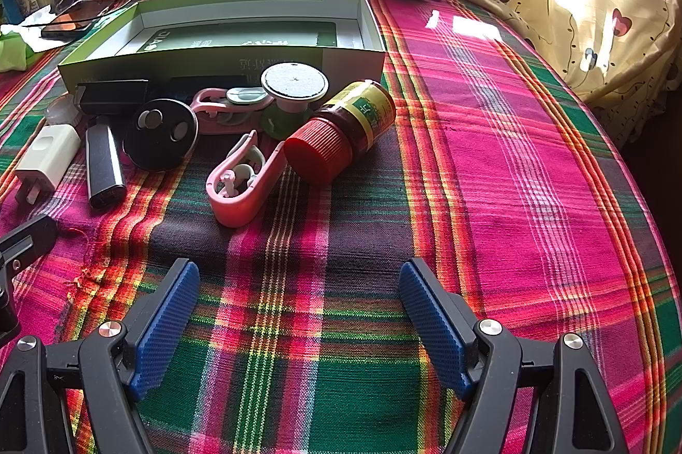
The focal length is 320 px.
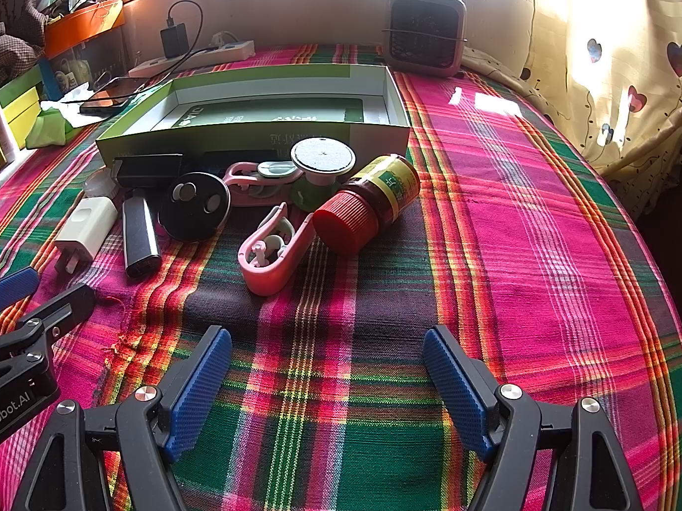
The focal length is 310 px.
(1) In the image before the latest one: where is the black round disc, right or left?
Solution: Left
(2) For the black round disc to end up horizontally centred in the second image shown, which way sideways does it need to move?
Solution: Right
